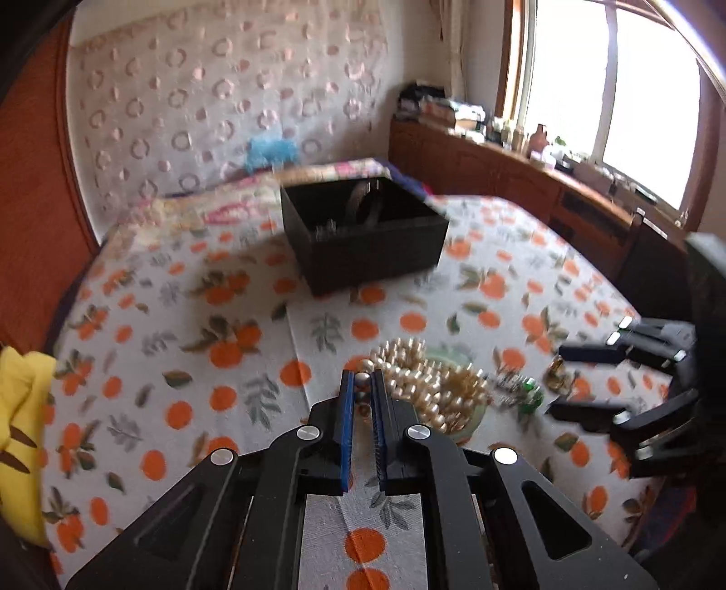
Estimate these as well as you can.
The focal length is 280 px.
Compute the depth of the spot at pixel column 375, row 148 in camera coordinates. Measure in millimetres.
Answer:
It's about 2010 millimetres away.
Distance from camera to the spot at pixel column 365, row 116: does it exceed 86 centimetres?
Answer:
yes
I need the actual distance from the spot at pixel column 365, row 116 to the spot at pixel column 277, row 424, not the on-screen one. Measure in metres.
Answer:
Approximately 2.251 metres.
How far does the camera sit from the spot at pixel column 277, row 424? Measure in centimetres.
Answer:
Looks like 15.1 centimetres.
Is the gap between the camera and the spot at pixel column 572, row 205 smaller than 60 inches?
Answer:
yes
